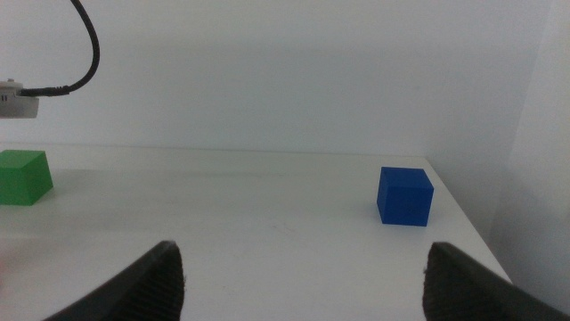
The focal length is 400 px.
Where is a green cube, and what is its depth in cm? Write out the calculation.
Location: (27, 183)
Edges: (26, 151), (26, 204)
Span in pixels = 204 - 151 = 53 px
Real span ≈ 6.9 cm
Distance = focal length * real span / span in pixels = 400 * 6.9 / 53 = 52.1 cm
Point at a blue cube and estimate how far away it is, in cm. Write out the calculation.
Location: (406, 187)
Edges: (403, 224), (406, 168)
Span in pixels = sqrt((406 - 403)^2 + (224 - 168)^2) = 56 px
Real span ≈ 6.9 cm
Distance = focal length * real span / span in pixels = 400 * 6.9 / 56 = 49.3 cm
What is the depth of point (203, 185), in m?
0.558
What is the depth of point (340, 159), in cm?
66.1
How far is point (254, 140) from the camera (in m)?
0.686
